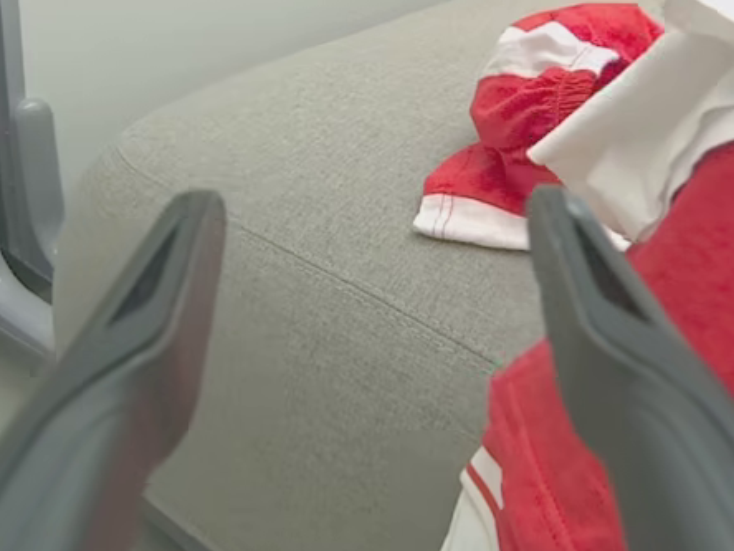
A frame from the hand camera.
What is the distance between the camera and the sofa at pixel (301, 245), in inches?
~17.1 inches.
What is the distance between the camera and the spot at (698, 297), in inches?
~8.2 inches.
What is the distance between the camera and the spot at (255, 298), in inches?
~17.2 inches.
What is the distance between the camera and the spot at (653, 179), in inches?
~9.0 inches.
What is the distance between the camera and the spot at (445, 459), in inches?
~15.0 inches.
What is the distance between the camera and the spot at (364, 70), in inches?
~22.8 inches.
